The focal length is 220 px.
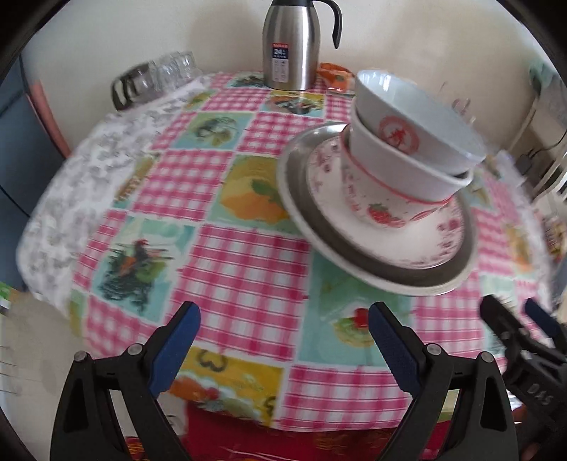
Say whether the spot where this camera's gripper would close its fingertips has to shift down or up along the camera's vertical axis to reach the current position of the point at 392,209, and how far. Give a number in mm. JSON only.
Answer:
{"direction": "up", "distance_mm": 61}

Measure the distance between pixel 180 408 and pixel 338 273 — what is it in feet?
0.670

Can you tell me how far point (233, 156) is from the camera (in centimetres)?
28.6

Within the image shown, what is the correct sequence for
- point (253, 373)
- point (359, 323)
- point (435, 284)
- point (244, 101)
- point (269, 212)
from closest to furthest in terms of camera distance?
1. point (435, 284)
2. point (253, 373)
3. point (359, 323)
4. point (269, 212)
5. point (244, 101)

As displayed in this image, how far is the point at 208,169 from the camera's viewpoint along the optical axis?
27.4 centimetres

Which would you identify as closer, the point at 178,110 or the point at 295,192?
the point at 295,192

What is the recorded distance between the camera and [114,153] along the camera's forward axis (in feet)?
1.018

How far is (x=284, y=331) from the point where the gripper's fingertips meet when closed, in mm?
65

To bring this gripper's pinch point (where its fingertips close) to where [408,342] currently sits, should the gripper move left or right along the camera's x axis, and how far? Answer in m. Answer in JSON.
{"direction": "right", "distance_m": 0.051}

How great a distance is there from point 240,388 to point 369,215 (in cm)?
18.5

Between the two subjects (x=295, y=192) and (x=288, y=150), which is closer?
(x=295, y=192)

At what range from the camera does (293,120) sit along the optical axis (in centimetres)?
33.4

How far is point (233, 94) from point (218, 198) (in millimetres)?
304

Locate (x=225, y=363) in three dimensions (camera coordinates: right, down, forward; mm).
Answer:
(-49, 104, 164)

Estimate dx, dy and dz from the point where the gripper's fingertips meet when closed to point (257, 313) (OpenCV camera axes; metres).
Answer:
(-0.023, 0.027, 0.056)

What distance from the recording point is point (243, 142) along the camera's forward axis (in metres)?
0.301

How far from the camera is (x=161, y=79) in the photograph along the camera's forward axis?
359mm

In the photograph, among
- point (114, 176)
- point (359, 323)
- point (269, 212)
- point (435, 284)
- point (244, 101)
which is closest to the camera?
point (435, 284)

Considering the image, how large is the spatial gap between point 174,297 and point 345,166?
196 mm

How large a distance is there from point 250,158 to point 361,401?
0.314 m

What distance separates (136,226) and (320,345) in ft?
0.825

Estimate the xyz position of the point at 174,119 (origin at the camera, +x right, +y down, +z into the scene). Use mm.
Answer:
(-218, -251, 348)

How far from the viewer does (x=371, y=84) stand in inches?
4.85

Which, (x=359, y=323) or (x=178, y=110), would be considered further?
(x=178, y=110)

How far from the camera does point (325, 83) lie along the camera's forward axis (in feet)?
1.401

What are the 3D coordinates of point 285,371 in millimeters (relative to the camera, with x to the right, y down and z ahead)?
(2, 108, 163)

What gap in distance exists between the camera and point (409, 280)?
14.0 centimetres
